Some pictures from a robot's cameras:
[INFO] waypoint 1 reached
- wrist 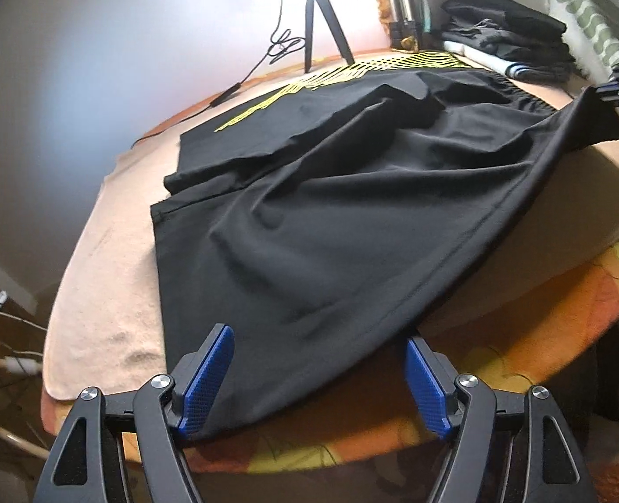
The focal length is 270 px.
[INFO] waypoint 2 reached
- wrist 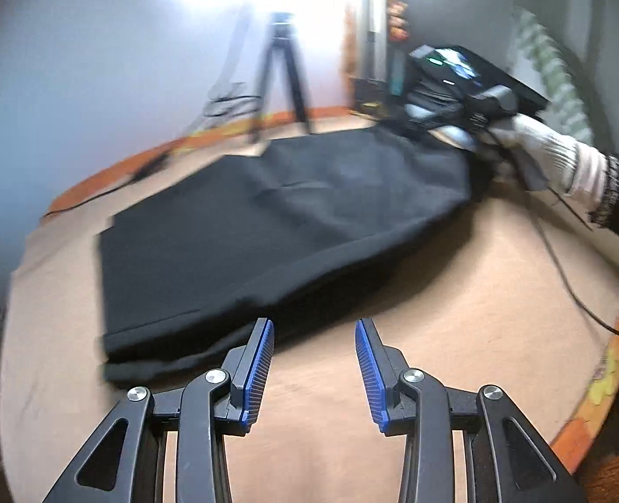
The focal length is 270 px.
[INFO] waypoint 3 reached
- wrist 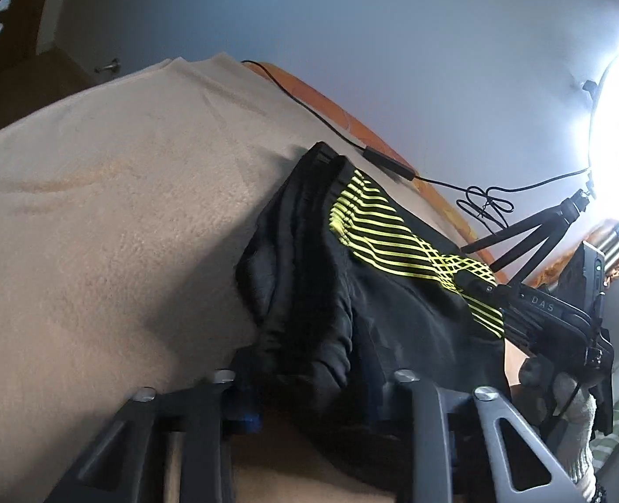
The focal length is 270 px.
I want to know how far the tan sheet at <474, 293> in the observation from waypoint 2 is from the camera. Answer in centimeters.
19.1 cm
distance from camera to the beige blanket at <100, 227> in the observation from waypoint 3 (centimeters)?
10.2 cm
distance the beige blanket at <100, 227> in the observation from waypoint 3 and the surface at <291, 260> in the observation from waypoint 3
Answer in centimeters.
10.1 cm
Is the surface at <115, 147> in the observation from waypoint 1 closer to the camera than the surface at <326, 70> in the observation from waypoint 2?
No
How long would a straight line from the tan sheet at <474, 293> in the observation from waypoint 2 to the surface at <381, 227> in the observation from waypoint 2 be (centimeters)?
9.7 cm
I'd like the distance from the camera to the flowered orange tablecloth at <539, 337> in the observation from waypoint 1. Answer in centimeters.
9.7 cm
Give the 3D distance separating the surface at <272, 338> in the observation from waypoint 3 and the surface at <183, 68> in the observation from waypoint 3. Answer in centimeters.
28.2 cm
